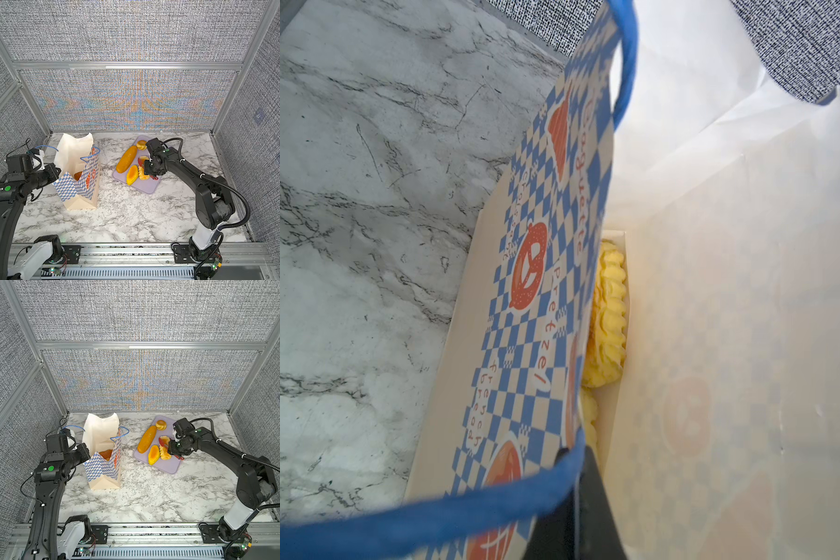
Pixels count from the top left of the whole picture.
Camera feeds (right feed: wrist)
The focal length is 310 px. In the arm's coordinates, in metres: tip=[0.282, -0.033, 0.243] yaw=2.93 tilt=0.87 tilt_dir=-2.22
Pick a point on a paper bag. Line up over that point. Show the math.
Paper bag: at (545, 300)
Spot straight below the gripper: (451, 412)
Error right in the image ~ -0.003 m
Error up in the image ~ 0.048 m
Image right, in the arm's axes = (cos(yaw), sin(yaw)) = (cos(2.93), sin(2.93)) = (-0.978, 0.210)
Image up, in the arm's axes = (-sin(yaw), cos(yaw)) = (-0.210, -0.978)
Move = error right * image right + error up * image up = -0.003 * (-0.978, 0.210) + 0.048 * (-0.210, -0.978) = (-0.007, -0.048) m
New position = tip + move = (0.282, -0.033) + (-0.007, -0.048) = (0.275, -0.081) m
Length of the move = sqrt((-0.007)**2 + (-0.048)**2) = 0.049 m
Lined up before the move (within 0.02 m)? 0.049 >= 0.02, so no
